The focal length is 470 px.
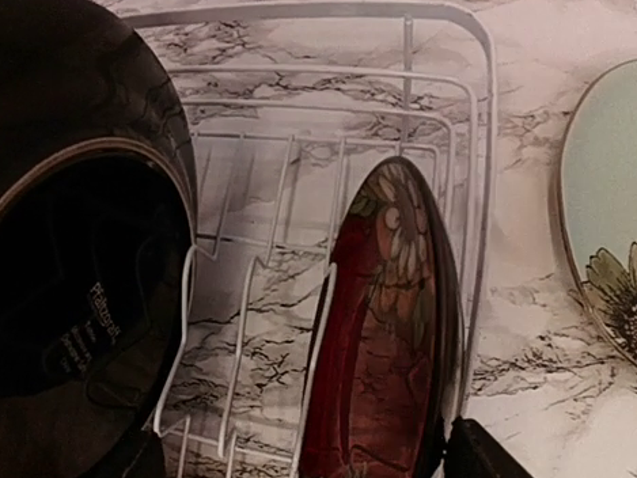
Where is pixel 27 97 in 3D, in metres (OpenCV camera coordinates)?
(-0.077, -0.037, 0.103)

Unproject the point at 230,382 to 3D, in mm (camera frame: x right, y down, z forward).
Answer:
(-49, 81, 253)

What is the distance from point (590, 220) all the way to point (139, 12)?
362mm

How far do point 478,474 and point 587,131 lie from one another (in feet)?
0.747

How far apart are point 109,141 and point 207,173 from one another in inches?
6.20

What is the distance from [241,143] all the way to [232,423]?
168 mm

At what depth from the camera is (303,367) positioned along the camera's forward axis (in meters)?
0.248

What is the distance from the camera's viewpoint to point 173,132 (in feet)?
0.595

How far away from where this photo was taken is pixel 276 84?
0.960 ft

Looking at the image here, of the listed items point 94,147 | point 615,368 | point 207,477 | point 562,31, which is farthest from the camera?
point 562,31

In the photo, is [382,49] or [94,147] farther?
[382,49]

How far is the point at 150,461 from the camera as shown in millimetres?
86

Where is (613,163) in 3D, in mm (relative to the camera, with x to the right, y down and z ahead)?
(177, -43, 240)

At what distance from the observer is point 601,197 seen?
0.774 feet

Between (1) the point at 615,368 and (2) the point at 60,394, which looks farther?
(1) the point at 615,368

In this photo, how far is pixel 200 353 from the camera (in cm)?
26.0

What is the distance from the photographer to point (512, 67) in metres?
0.266

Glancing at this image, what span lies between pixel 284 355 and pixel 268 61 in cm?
18.9

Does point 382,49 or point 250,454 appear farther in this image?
point 382,49

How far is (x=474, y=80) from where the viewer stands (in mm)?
269

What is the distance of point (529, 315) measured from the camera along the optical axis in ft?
0.763

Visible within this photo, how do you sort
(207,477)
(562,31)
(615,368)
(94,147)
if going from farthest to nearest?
(562,31), (207,477), (615,368), (94,147)

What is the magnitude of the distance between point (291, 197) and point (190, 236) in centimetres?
9.1
